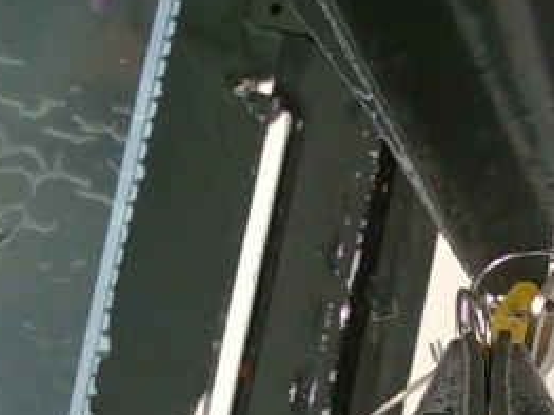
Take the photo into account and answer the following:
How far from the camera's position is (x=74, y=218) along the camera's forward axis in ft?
1.627

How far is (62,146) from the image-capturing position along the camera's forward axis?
0.503m

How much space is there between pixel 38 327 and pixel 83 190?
0.072 metres

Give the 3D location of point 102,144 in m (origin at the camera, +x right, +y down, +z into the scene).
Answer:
(-0.084, -0.031, 0.497)

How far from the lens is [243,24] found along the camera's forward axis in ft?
1.591

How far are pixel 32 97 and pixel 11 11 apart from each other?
0.157ft

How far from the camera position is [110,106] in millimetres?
499

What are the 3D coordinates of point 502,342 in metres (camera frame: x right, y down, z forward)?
(0.034, 0.021, 0.134)

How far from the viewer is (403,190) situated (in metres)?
0.467

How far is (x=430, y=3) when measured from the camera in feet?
0.466

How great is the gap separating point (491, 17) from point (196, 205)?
37.5 cm

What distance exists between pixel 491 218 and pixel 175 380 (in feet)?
1.123

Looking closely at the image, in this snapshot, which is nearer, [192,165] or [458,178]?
[458,178]

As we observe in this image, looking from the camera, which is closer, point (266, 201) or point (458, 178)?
point (458, 178)

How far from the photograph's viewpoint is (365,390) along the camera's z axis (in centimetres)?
45.4

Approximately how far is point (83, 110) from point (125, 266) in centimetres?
8.4

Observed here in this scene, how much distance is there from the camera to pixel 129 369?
0.477 meters

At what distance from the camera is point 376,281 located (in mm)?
461

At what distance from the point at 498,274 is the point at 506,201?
13mm

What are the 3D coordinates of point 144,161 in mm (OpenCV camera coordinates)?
(-63, -23, 490)
